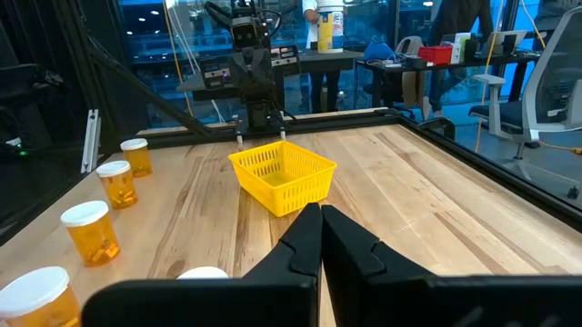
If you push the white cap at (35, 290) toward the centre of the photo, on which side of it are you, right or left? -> left
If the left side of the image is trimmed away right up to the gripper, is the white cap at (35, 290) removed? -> yes
